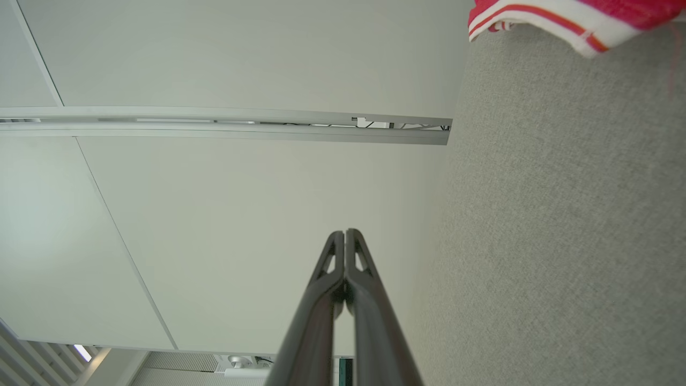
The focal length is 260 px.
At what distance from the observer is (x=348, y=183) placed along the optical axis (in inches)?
29.67

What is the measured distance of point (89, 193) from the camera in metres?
0.789

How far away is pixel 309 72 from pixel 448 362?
2.081ft

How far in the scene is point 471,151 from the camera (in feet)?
0.935

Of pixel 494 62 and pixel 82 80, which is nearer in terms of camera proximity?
pixel 494 62

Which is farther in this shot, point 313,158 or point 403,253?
point 403,253

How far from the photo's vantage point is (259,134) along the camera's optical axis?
69.7 centimetres

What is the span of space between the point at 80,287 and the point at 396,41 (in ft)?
4.482

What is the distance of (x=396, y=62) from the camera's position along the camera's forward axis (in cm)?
60.7

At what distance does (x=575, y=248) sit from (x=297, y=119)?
0.640 metres

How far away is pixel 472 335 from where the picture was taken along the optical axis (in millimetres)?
260

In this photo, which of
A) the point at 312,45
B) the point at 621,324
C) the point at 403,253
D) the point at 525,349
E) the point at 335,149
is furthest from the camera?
the point at 403,253

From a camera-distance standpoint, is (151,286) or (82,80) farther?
(151,286)

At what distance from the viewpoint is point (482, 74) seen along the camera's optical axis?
0.270m

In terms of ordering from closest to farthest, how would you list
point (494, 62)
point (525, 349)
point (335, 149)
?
point (525, 349), point (494, 62), point (335, 149)

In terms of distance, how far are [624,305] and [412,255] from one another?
0.748m

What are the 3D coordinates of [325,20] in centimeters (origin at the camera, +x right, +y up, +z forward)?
(-3.5, 42.1, 57.1)

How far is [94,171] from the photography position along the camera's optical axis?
761 mm

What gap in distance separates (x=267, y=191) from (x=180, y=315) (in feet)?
2.283

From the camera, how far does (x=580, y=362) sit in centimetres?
14.5

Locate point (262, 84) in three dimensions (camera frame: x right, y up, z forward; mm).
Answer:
(-193, 314, 641)

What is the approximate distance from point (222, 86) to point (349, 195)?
1.401 ft

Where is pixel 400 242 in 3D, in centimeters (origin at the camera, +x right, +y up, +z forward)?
(18.5, -9.1, 84.1)
